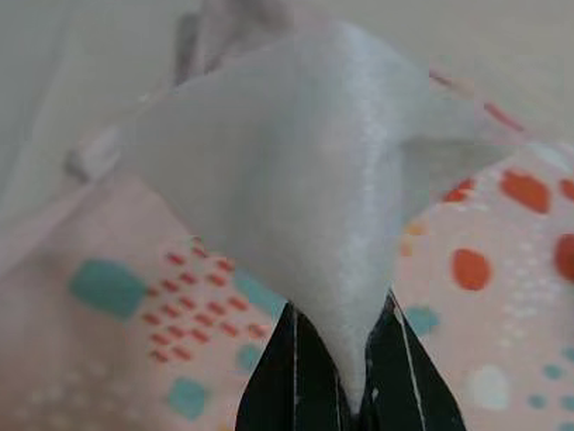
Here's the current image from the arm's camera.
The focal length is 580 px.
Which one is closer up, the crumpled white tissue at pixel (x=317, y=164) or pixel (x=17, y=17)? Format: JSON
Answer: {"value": "crumpled white tissue at pixel (x=317, y=164)"}
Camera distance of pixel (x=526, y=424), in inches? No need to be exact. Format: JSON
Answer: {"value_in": 9}
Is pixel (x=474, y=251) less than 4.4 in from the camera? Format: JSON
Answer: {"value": false}
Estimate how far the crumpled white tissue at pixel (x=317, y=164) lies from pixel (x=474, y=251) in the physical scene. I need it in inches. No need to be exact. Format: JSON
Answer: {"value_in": 8}
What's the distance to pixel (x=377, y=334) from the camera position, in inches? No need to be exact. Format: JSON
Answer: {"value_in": 3}
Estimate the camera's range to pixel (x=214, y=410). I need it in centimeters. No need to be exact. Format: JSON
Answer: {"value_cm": 24}
